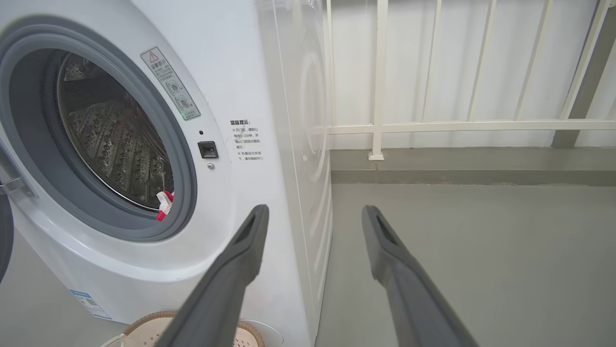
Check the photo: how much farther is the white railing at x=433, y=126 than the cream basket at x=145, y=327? The white railing at x=433, y=126 is 54.8 cm farther back.
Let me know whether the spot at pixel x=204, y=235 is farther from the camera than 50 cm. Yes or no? No.
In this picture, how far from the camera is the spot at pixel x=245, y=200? Around 29.2 cm.
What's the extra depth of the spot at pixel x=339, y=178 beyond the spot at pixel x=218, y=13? 87.2 cm, approximately.
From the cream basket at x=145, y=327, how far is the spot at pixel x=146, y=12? Somewhere around 52.8 cm.
